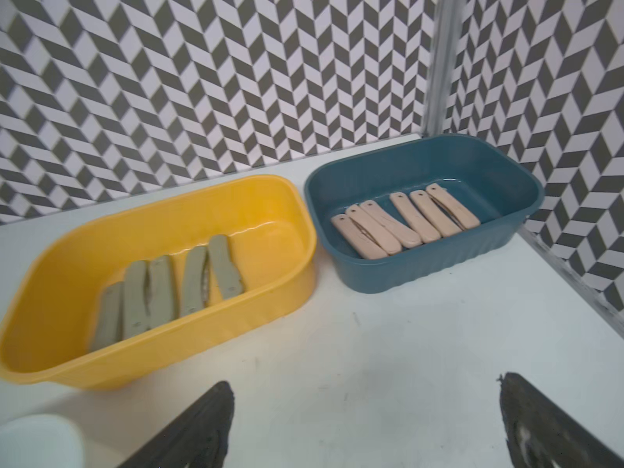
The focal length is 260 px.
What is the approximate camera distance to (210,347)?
24.8 cm

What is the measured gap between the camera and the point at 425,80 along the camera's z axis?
0.47 metres

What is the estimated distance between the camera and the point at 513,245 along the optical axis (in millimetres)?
282

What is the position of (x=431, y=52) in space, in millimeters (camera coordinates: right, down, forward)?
(208, -291, 438)

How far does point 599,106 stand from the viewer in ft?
0.84

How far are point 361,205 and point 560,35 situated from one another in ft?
0.94

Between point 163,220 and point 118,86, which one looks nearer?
point 163,220

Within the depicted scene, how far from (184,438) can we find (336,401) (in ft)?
0.53

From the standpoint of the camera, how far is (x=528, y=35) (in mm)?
309

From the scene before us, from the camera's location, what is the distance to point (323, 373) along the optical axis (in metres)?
0.22

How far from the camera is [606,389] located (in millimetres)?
183

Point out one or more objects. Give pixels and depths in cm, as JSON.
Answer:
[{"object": "blue box", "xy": [423, 267], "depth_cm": 25.2}, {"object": "table", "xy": [402, 343], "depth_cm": 22.9}, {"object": "peach-pink fruit knives", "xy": [414, 218], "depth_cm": 31.8}, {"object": "grey-green fruit knives", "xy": [162, 291], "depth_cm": 29.7}, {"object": "yellow box", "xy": [158, 364], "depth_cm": 23.6}]

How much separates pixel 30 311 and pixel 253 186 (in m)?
0.21

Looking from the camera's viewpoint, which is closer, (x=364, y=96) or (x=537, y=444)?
(x=537, y=444)

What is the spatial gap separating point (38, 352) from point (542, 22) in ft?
1.94

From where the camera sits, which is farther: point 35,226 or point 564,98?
point 35,226

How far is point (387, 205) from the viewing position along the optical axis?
34.9cm

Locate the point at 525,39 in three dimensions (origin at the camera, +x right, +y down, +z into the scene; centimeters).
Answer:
(27.4, -23.2, 31.3)
